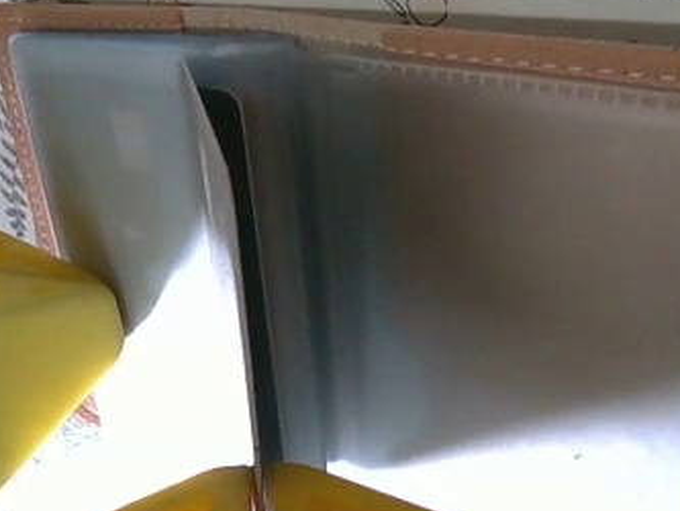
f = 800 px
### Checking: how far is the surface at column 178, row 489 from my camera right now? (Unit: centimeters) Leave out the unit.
8.3

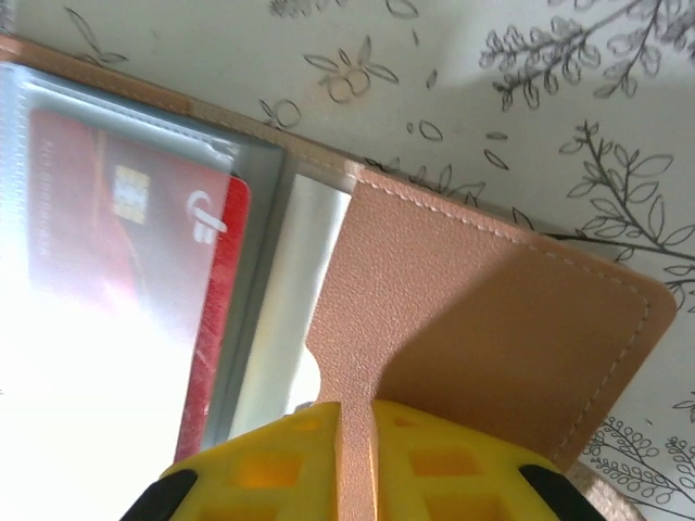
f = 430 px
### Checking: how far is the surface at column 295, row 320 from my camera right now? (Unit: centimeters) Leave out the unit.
10.3

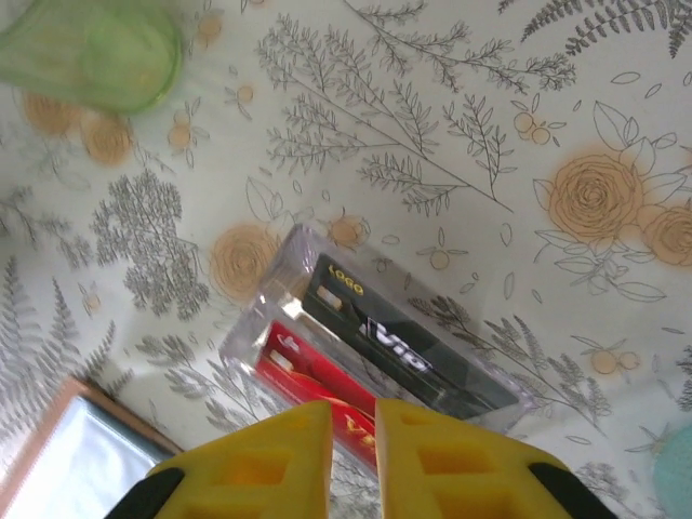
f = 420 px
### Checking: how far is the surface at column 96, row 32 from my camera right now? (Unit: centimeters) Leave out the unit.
17.1

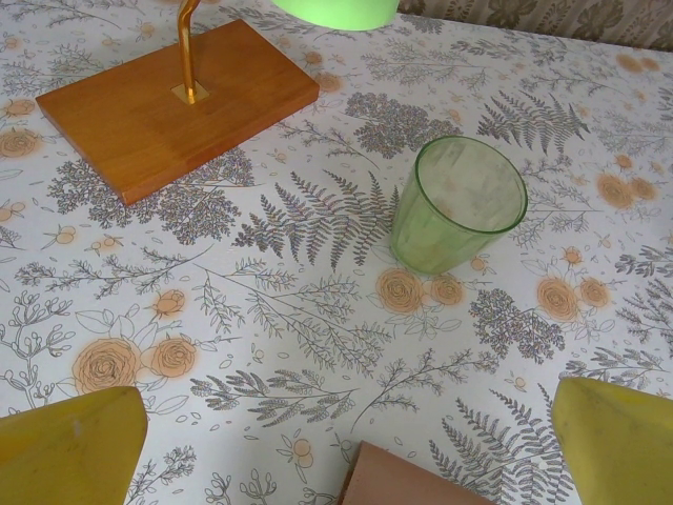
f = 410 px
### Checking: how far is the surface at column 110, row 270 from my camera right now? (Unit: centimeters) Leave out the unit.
29.4

